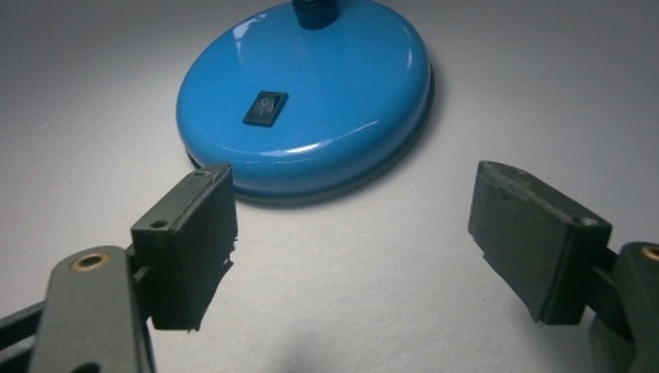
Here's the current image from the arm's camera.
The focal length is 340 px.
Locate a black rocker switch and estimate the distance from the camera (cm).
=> (264,108), 16 cm
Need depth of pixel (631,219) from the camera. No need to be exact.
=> 13 cm.
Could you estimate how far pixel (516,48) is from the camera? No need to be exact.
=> 19 cm.
